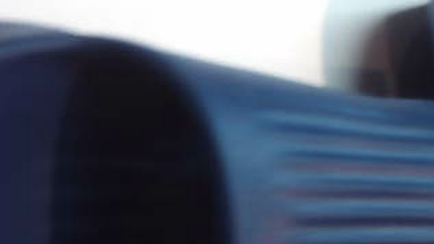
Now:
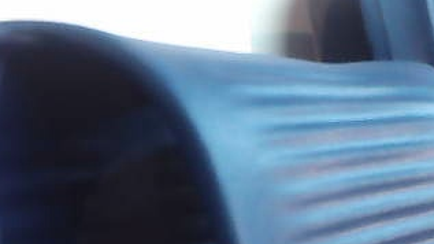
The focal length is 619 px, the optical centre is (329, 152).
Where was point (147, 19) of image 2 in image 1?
[223, 49]
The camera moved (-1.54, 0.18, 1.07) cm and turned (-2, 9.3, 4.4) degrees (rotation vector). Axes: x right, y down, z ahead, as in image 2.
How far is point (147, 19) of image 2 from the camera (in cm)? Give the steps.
In image 1: (223, 49)
Lens distortion: small
Corrected for the turn = (223, 49) rotated by (2, -9.3, -4.4) degrees = (106, 34)
Parallax in x = 106 − 147 = -41 px
Pixels from centre = 106 − 329 = -223 px
Depth = (focal length × move right − pixels from centre × move ahead) / parallax = (619 × (-1.54) − (-223) × 1.07) / (-41) = (-953.26 − (-238.61)) / (-41) = -714.65 / (-41) = 17.4 cm
